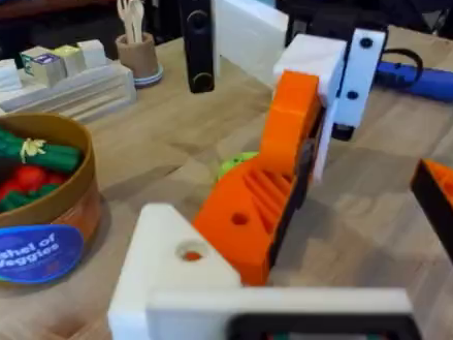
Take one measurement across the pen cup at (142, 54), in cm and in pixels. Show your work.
Physical size: about 5.6 cm
Edges: (119, 59), (155, 52)
Apparent size = sqrt((155 - 119)^2 + (59 - 52)^2) = 37 px
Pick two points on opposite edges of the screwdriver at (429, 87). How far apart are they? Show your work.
Physical size: about 4.5 cm
Edges: (428, 98), (433, 69)
Apparent size = sqrt((433 - 428)^2 + (98 - 69)^2) = 29 px
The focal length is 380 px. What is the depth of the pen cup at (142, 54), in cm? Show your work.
Depth = focal length * physical size / apparent size = 380 * 5.6 / 37 = 57.5 cm
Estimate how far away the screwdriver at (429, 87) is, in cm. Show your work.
Depth = focal length * physical size / apparent size = 380 * 4.5 / 29 = 59.0 cm
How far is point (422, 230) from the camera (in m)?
0.388
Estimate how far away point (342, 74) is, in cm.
24.8
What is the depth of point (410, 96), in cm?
62.4
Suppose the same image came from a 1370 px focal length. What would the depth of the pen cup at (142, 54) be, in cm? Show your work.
Depth = focal length * physical size / apparent size = 1370 * 5.6 / 37 = 207.4 cm
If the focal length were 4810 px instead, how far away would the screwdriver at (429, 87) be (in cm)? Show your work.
Depth = focal length * physical size / apparent size = 4810 * 4.5 / 29 = 746.4 cm
